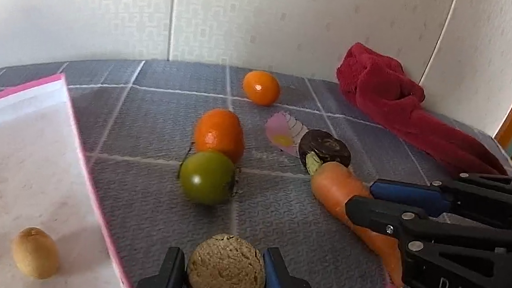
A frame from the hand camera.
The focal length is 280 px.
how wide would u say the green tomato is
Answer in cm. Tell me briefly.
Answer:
3.3 cm wide.
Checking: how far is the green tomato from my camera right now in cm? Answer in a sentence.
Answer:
Its depth is about 15.9 cm.
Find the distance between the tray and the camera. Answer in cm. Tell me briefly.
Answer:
Roughly 16.7 cm from the viewpoint.
